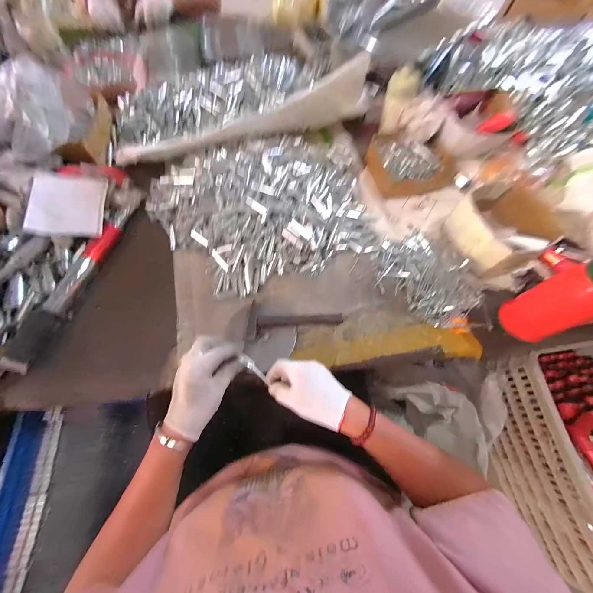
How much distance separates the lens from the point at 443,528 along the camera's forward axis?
260 millimetres

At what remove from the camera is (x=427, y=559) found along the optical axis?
0.704 ft

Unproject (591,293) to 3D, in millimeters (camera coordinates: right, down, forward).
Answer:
(410, -4, 346)

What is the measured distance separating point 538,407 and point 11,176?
1.360 meters

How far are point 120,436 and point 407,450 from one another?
0.651 metres

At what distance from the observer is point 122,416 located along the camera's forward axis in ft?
2.013

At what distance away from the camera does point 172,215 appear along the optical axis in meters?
0.540

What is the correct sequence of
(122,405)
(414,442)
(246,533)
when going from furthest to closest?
(122,405)
(414,442)
(246,533)

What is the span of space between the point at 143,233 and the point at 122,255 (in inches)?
2.60

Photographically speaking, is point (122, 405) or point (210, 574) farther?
point (122, 405)

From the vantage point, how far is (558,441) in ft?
2.170

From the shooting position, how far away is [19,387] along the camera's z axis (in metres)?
0.426

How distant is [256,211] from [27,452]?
71.5 centimetres

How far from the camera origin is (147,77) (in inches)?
28.82

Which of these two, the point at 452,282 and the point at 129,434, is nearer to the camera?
the point at 452,282

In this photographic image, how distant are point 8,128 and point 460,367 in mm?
1178

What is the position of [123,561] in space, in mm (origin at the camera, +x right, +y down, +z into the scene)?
(-204, 312, 293)

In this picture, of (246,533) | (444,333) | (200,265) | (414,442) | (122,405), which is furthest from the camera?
(122,405)

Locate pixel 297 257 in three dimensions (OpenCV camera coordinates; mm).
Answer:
(1, -80, 510)

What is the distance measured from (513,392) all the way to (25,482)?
1.297 m

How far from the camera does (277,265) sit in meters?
0.508

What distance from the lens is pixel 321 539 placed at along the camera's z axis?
24.0 centimetres
